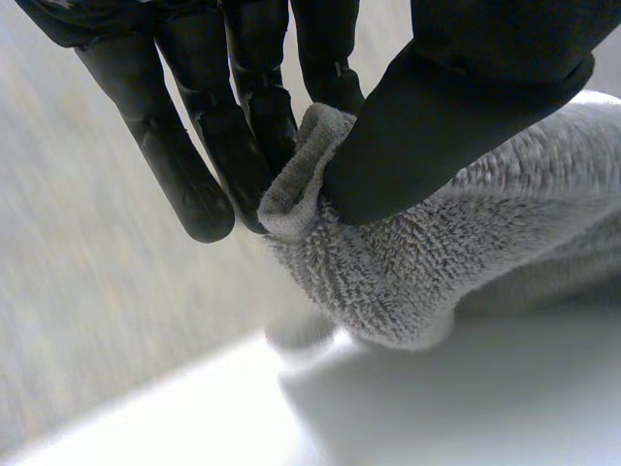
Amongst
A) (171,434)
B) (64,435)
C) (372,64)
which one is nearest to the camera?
(171,434)

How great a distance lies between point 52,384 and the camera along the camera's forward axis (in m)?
0.524

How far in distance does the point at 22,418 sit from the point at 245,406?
324 mm

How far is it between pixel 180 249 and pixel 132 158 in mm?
146

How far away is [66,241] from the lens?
52.0 centimetres

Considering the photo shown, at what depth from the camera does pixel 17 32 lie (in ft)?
1.613

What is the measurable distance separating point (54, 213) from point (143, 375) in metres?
0.261

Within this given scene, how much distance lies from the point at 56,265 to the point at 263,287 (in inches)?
11.39

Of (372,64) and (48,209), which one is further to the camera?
(372,64)

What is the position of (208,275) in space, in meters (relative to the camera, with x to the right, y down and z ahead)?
(-0.156, 0.059, 0.577)

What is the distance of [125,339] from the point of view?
0.548 m

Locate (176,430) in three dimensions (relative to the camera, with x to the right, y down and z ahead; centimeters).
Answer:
(-16.5, 23.7, 46.1)

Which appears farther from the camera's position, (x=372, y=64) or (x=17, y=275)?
(x=372, y=64)

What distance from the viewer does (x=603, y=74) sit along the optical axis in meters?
0.772

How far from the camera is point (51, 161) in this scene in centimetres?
51.0

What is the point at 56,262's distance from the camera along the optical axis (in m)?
0.518

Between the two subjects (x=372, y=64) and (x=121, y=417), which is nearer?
(x=121, y=417)

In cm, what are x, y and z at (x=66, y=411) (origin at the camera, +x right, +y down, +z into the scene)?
(-34.4, 24.6, 53.1)

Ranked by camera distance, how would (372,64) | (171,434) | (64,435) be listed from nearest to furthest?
(171,434) < (64,435) < (372,64)

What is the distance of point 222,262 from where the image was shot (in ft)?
1.911

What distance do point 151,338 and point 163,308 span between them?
47mm

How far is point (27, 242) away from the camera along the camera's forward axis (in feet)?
1.662

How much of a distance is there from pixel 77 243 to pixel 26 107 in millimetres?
189
